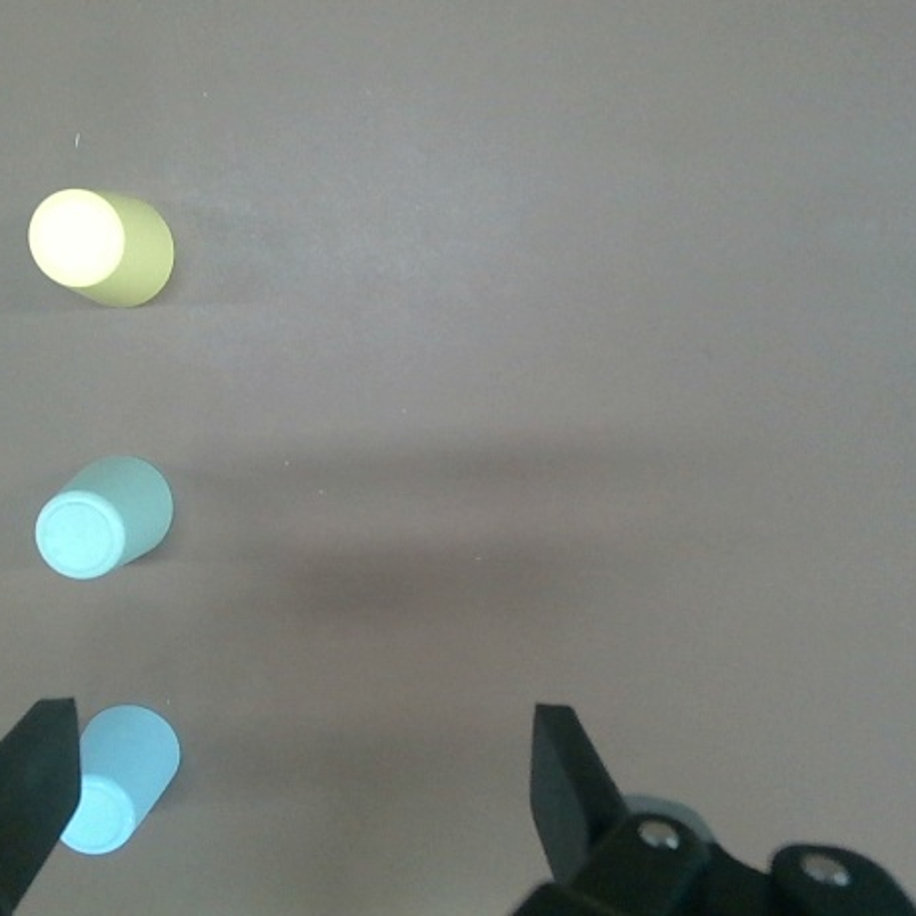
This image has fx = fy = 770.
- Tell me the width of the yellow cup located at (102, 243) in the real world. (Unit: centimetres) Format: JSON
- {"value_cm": 6.4}
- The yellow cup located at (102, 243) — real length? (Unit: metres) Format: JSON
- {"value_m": 0.095}
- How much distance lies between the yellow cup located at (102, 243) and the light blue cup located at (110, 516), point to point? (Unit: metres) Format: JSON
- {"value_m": 0.163}
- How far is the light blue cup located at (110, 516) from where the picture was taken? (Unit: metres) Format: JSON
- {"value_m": 0.473}
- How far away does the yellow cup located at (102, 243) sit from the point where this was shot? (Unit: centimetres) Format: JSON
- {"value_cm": 44.8}
